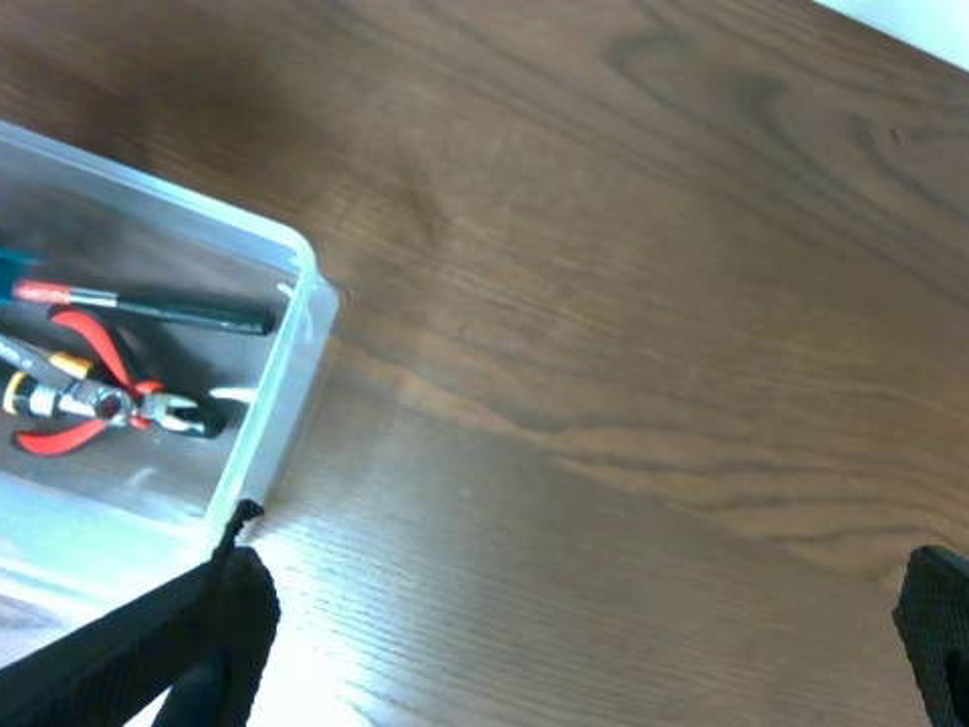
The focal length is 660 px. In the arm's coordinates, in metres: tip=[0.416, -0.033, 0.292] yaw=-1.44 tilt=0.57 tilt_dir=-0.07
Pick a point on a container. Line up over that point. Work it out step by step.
Container: pixel (73, 528)
Going straight down, the gripper lands at: (519, 481)
Offset right in the picture ≈ -0.251 m
Offset up in the picture ≈ -0.028 m
Picture right, in the arm's axes = (cos(yaw), sin(yaw)) = (cos(-1.44), sin(-1.44)) = (0.130, -0.991)
Picture up, in the arm's axes = (-sin(yaw), cos(yaw)) = (0.991, 0.130)
Move = offset right * picture right + offset up * picture up = -0.251 * (0.130, -0.991) + (-0.028) * (0.991, 0.130) = (-0.060, 0.245) m
Goal = tip + move = (0.416, -0.033) + (-0.060, 0.245) = (0.356, 0.212) m
Distance to move = sqrt((-0.060)^2 + 0.245^2) = 0.252 m
Lined up already (within 0.02 m)? 0.252 >= 0.02, so no
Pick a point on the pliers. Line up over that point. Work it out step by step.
Pliers: pixel (59, 384)
Going straight down, the gripper lands at: (519, 481)
Offset right in the picture ≈ -0.245 m
Offset up in the picture ≈ 0.050 m
Picture right, in the arm's axes = (cos(yaw), sin(yaw)) = (cos(-1.44), sin(-1.44)) = (0.130, -0.991)
Picture up, in the arm's axes = (-sin(yaw), cos(yaw)) = (0.991, 0.130)
Move = offset right * picture right + offset up * picture up = -0.245 * (0.130, -0.991) + 0.050 * (0.991, 0.130) = (0.018, 0.249) m
Goal = tip + move = (0.416, -0.033) + (0.018, 0.249) = (0.434, 0.216) m
Distance to move = sqrt(0.018^2 + 0.249^2) = 0.250 m
Lined up already (within 0.02 m)? 0.250 >= 0.02, so no
